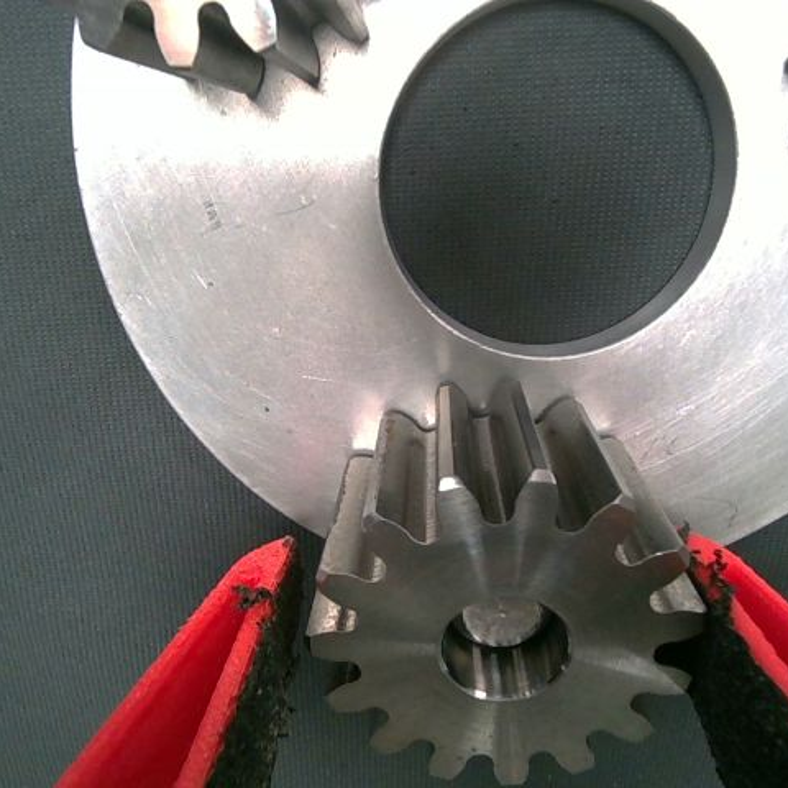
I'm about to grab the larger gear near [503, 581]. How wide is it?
4.7 centimetres wide.
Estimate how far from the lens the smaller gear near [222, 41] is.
6.8 centimetres.
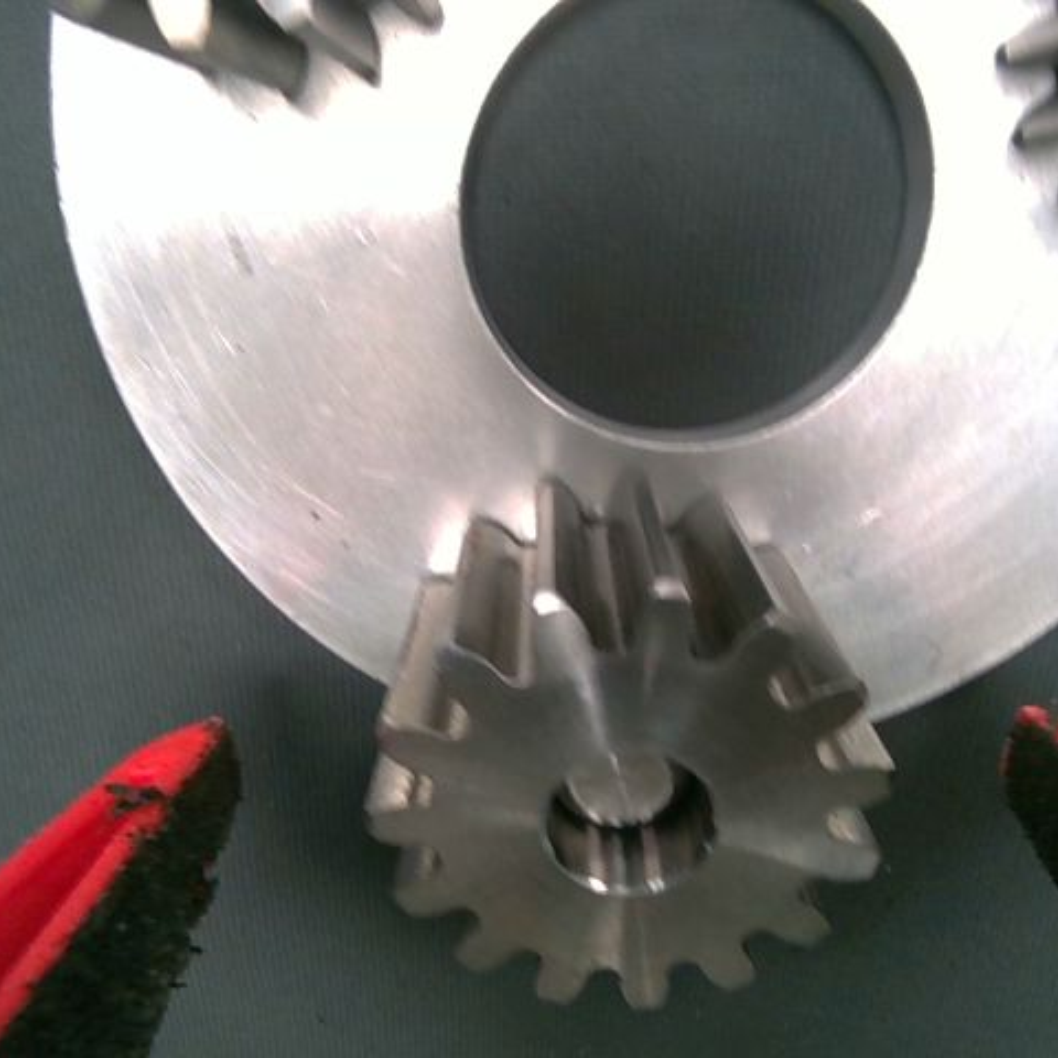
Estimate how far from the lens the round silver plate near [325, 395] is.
10.0 centimetres.
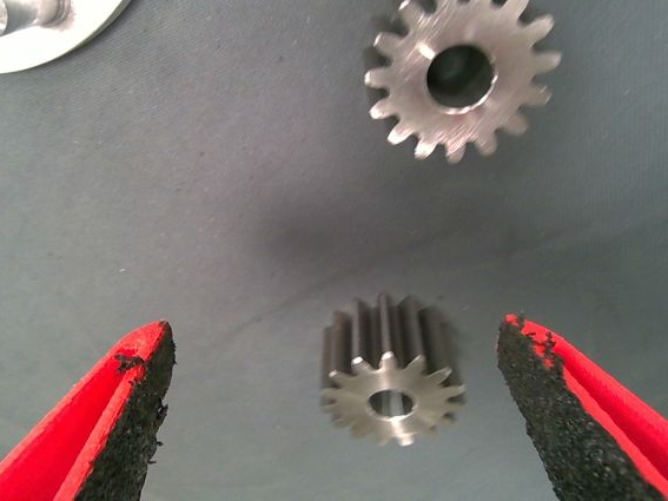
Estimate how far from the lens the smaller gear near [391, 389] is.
16.8 centimetres.
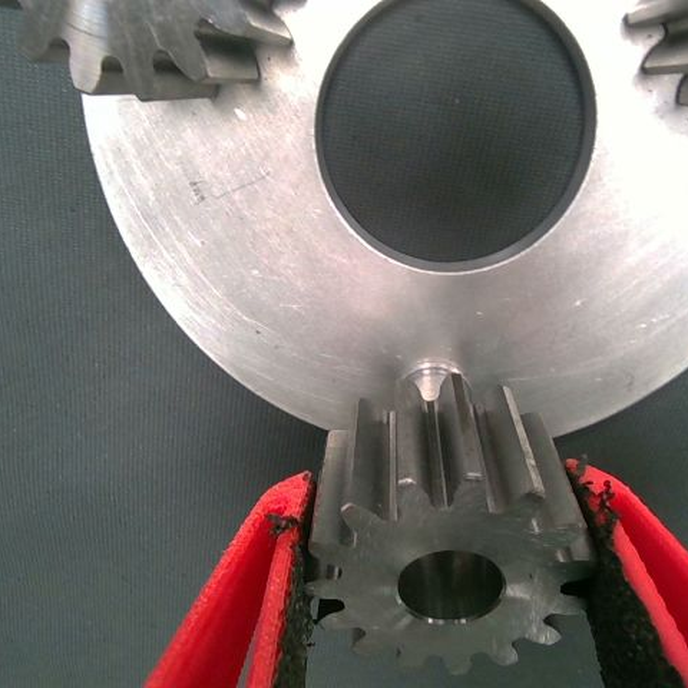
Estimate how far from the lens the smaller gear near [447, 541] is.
7.5 centimetres.
